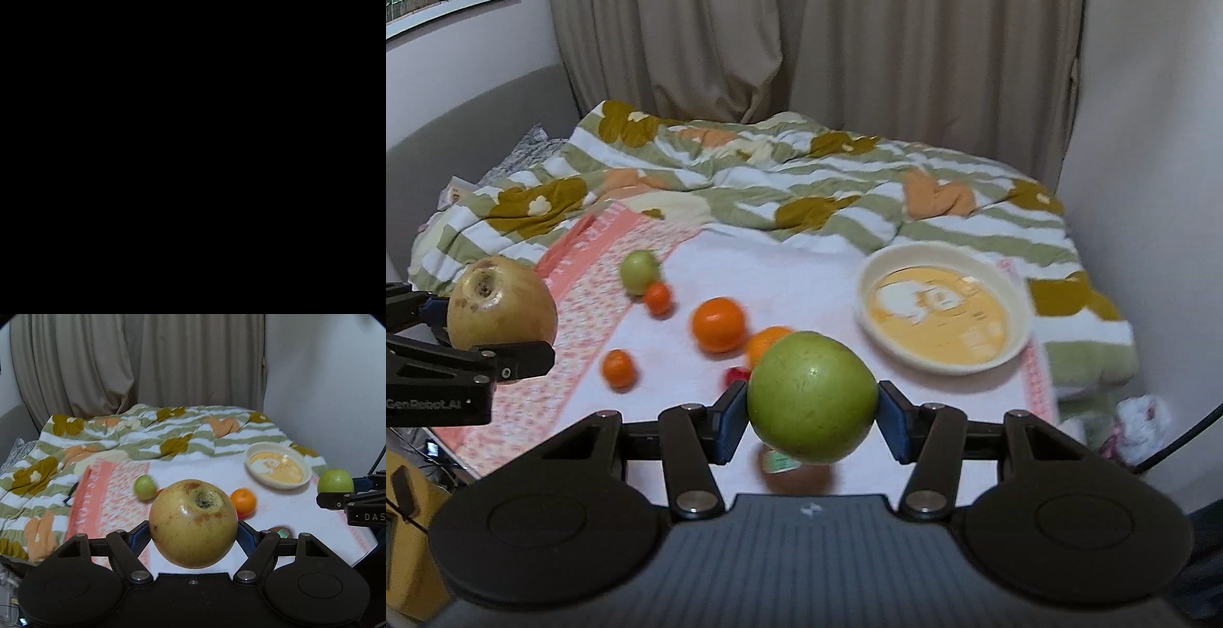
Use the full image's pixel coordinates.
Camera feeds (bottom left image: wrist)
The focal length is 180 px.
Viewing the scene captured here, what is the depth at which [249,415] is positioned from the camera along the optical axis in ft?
3.921

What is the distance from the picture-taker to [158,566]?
0.929ft

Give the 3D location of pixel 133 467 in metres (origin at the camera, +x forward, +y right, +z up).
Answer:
(0.502, -0.174, 0.042)

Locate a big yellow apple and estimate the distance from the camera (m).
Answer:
(193,523), 0.110 m

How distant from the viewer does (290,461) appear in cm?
49.5

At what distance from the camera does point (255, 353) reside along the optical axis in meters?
1.165

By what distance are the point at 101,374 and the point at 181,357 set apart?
633mm

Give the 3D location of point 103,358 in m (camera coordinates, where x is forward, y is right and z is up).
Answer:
(0.958, -0.653, 0.900)

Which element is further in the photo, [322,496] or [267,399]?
[267,399]

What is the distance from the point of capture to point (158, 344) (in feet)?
3.534

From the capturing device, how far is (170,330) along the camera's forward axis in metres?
1.004

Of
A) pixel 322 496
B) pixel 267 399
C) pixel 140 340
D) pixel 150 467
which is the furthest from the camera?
pixel 267 399

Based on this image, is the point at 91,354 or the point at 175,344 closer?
the point at 91,354

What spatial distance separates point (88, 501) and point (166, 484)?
20.1 centimetres

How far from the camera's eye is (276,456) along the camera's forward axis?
51.3 centimetres

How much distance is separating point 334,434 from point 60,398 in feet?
6.441

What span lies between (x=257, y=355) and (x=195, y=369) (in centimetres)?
54.5

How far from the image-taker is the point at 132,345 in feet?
3.356
